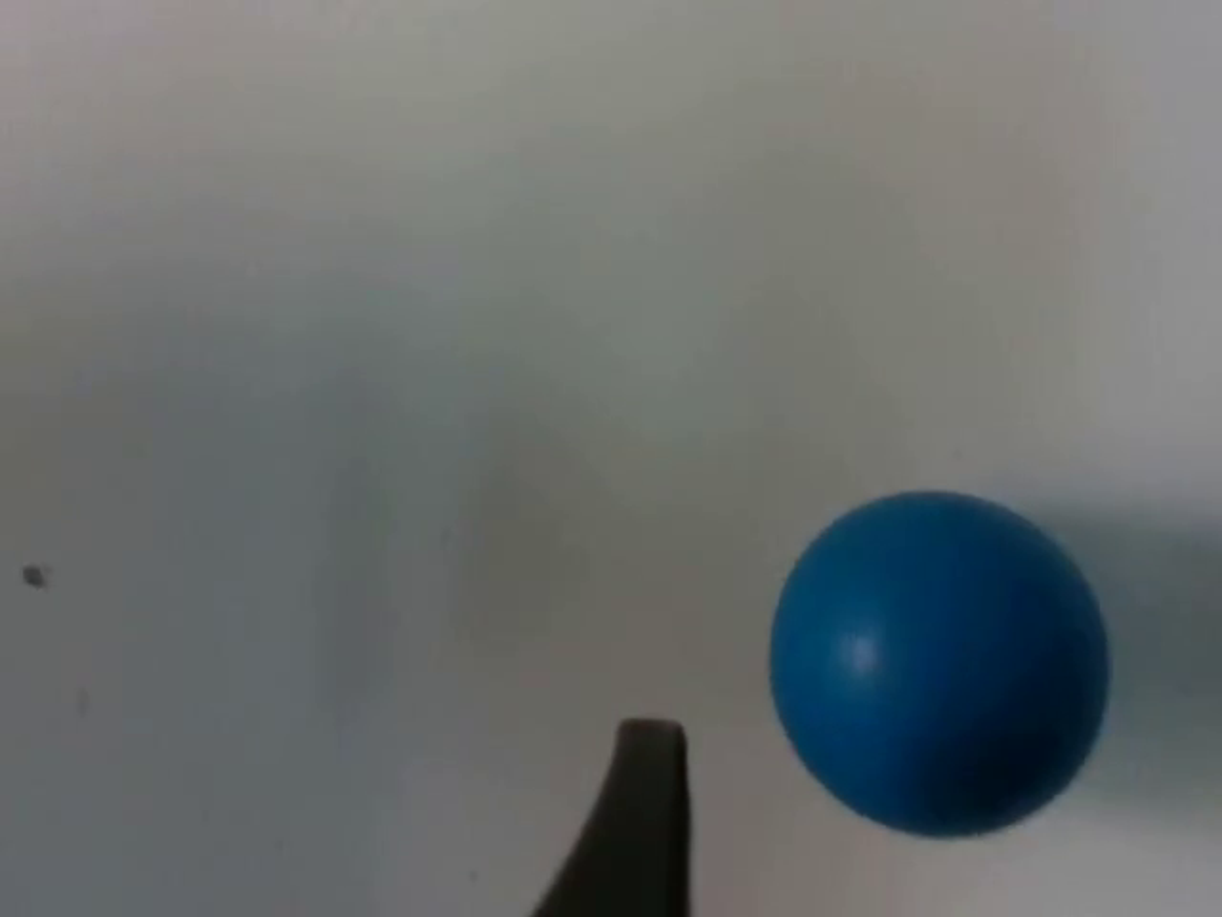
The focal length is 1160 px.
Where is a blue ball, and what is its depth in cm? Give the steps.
Position in the image: (940, 660)
Endpoints: (940, 493), (940, 837)
Span in pixels = 837 − 493 = 344 px
Physical span ≈ 4.5 cm
Depth = focal length × physical span ÷ span in pixels = 1160 × 4.5 ÷ 344 = 15.2 cm
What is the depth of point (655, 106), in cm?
18.7
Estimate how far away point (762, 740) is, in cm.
19.0
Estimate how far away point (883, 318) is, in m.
0.18
